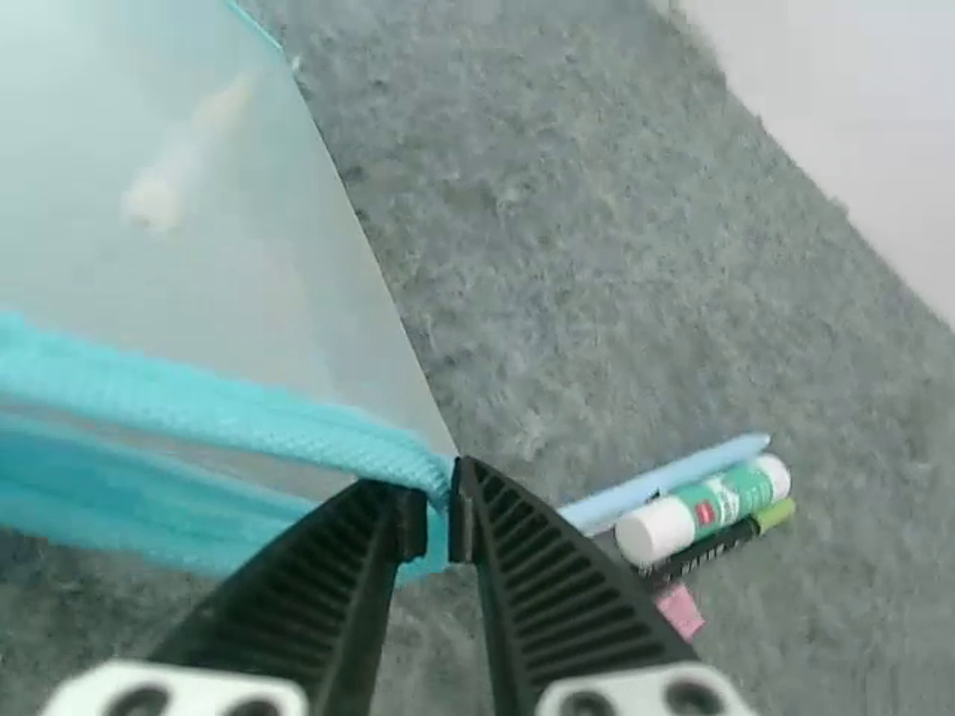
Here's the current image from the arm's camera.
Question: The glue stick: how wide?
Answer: 19 millimeters

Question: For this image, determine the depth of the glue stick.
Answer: 247 millimeters

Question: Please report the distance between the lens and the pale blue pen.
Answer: 242 millimeters

